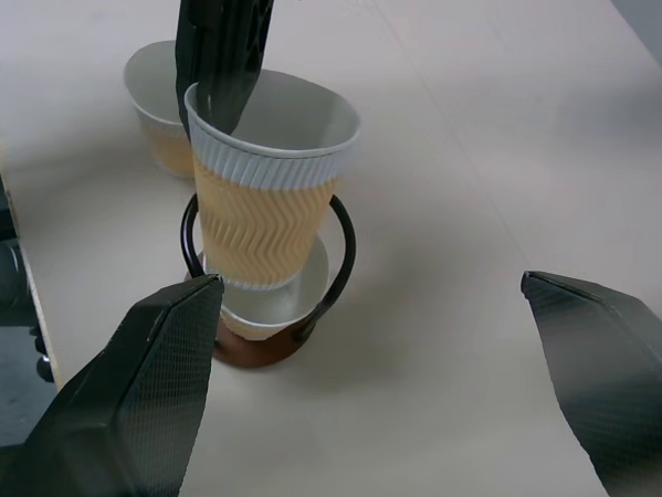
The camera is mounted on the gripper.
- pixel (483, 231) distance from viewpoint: 426 millimeters.
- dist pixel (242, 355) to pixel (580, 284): 264 millimeters.
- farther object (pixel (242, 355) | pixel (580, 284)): Pixel (242, 355).
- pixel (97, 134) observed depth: 359 millimeters.
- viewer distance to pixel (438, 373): 354 millimeters.
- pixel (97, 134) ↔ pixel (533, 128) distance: 452 millimeters.
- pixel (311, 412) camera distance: 318 millimeters.
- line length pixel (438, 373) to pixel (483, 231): 152 millimeters.
